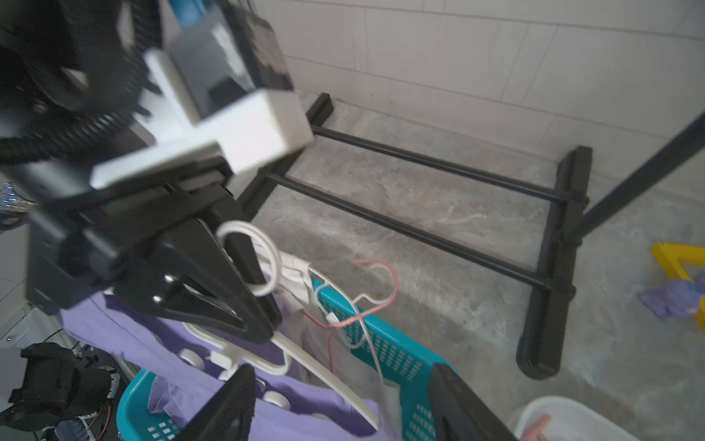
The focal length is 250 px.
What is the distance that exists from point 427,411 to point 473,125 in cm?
51.6

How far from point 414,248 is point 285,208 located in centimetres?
28.5

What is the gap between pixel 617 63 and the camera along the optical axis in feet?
1.17

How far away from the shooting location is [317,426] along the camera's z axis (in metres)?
0.19

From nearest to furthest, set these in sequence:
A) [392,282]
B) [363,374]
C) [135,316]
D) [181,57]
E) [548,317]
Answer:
[181,57], [135,316], [363,374], [548,317], [392,282]

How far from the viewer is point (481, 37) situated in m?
0.42

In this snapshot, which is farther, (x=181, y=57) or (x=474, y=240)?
(x=474, y=240)

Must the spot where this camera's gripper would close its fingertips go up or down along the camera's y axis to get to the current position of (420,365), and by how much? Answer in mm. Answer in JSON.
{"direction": "down", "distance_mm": 91}

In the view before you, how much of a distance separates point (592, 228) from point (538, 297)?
0.360ft

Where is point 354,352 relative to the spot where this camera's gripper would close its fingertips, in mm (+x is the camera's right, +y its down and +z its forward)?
(16, 95, 228)

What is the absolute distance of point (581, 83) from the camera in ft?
1.28

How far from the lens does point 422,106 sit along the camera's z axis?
0.57m

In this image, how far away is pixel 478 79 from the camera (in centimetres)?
46.6

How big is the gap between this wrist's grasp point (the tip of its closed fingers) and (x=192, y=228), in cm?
10.3

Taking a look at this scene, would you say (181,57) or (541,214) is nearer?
(181,57)

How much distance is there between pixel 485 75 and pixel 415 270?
0.36 meters

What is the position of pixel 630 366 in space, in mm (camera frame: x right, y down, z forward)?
(378, 161, 322)

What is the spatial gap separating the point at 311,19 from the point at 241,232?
0.63 metres

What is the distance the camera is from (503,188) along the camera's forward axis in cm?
45.3

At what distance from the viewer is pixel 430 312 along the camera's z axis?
394 mm

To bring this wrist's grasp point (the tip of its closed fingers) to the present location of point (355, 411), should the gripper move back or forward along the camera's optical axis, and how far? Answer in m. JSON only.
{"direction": "forward", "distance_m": 0.096}

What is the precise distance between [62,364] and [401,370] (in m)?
0.48

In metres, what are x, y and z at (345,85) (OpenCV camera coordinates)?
(0.009, -0.366, 0.656)

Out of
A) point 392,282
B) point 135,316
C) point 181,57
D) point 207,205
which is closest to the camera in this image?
point 181,57

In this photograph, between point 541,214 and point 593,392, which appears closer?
point 593,392

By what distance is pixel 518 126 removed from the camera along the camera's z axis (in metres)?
0.49

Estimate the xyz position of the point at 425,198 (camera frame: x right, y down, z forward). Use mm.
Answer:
(167, -65, 496)
